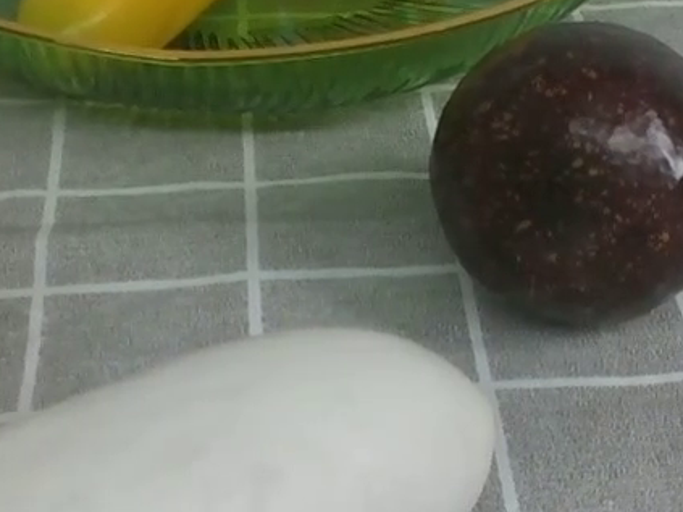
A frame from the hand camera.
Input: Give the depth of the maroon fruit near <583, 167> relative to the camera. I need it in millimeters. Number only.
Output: 293
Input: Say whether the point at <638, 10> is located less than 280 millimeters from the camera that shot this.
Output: No.
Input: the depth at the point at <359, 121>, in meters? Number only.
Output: 0.386
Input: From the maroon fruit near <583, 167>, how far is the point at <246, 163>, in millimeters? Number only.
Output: 108
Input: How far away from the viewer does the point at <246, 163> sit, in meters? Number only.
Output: 0.373
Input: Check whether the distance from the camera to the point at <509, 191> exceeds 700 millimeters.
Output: No.
